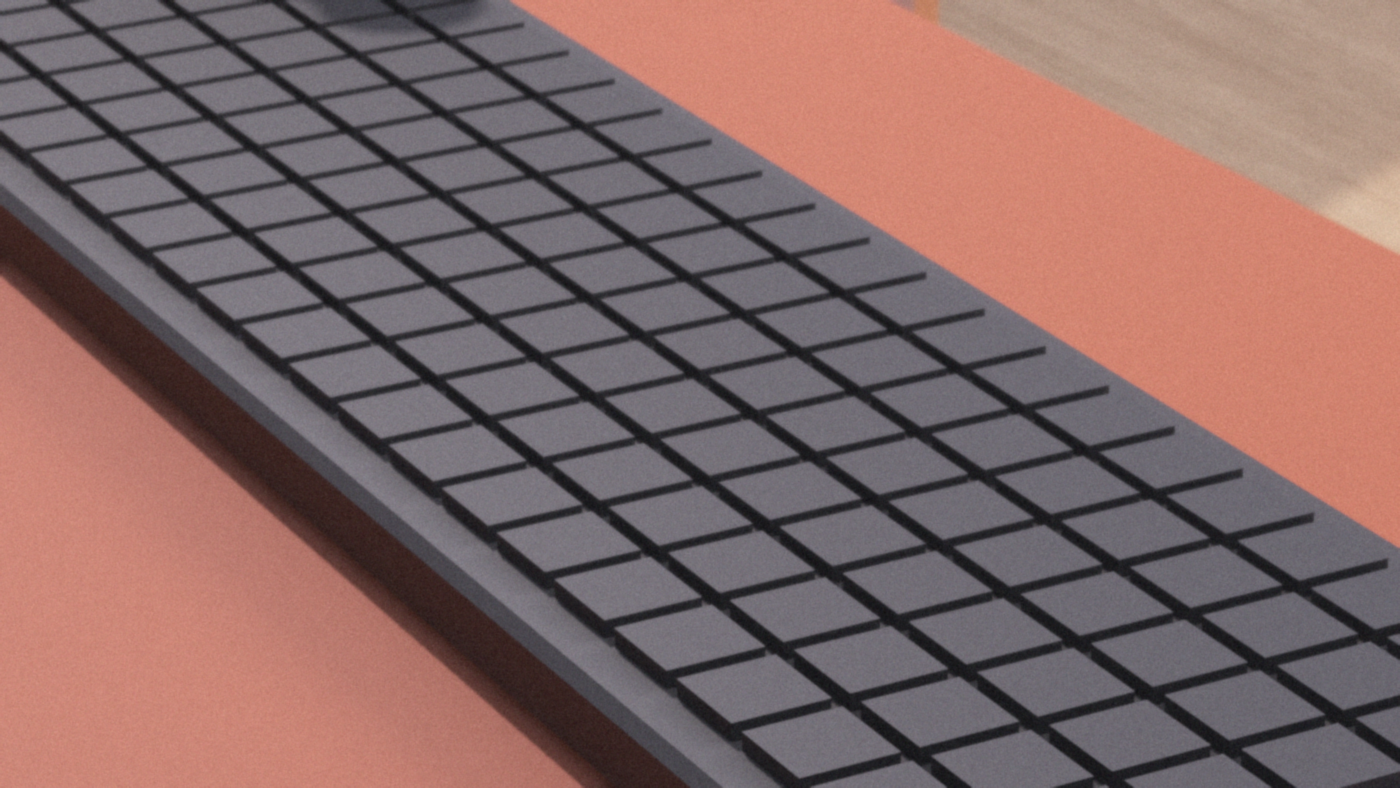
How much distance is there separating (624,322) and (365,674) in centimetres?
10.8

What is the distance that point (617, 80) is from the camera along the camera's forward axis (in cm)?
95.0

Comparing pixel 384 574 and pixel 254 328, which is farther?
pixel 254 328

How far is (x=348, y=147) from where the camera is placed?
908 mm

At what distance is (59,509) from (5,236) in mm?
108

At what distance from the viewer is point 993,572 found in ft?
2.420

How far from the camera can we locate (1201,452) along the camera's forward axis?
778mm

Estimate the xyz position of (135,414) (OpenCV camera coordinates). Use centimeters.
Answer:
(-9.4, 0.3, 83.8)

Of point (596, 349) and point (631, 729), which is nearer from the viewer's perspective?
point (631, 729)

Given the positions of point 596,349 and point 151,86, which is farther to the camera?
point 151,86

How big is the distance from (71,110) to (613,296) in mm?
137

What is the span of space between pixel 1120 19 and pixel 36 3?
2724 mm

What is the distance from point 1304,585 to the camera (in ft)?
2.412

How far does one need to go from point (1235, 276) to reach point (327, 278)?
0.540ft

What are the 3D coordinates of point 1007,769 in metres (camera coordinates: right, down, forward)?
(0.042, 0.051, 0.679)

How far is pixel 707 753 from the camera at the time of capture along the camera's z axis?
2.267 feet

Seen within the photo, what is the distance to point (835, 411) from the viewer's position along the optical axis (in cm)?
79.4

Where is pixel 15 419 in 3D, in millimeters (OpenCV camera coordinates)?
(-114, 4, 837)

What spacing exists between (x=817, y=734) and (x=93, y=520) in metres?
0.159

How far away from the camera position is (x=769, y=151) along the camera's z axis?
0.954m

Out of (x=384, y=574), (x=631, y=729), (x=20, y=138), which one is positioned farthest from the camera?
(x=20, y=138)

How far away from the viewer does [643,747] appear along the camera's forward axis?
2.287 ft

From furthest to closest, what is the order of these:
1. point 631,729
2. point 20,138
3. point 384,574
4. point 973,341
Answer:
point 20,138 > point 973,341 > point 384,574 > point 631,729
